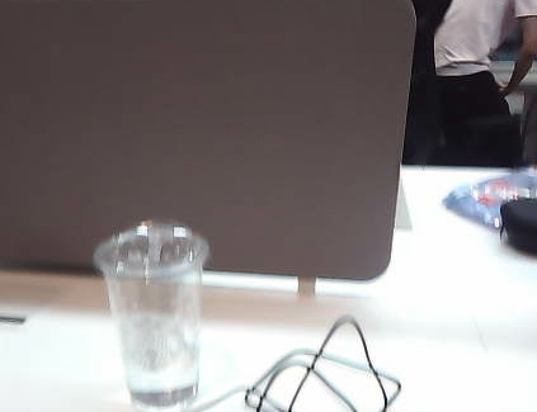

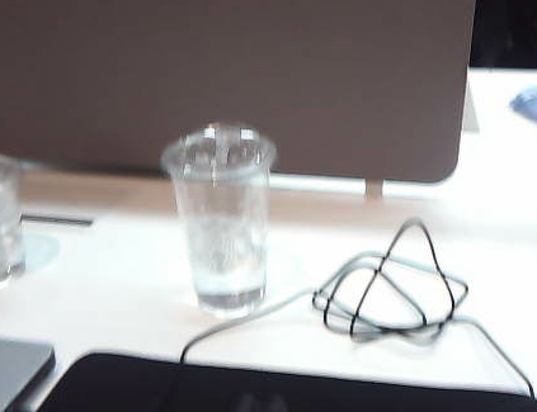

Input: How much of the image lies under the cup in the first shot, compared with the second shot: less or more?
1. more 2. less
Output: 2.
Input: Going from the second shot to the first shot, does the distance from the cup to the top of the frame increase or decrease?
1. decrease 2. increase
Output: 2.
